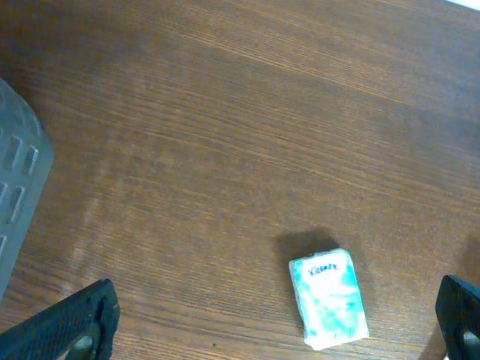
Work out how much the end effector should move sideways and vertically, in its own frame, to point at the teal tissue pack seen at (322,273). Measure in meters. 0.036 m to the right, 0.122 m down.
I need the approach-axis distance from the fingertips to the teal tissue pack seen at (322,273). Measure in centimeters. 14.5 cm.
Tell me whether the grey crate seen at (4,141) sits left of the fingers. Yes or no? Yes.
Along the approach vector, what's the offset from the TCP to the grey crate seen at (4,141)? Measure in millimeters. 131 mm.
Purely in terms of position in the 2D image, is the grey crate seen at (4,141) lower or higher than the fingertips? Higher.
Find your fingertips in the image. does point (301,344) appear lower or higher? Lower.
